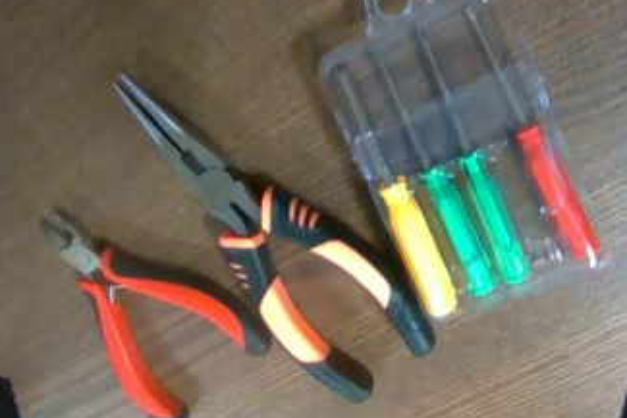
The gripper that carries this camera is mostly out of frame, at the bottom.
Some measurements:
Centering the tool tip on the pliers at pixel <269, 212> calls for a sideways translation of two centimetres left.
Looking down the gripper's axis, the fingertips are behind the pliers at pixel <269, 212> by fifteen centimetres.
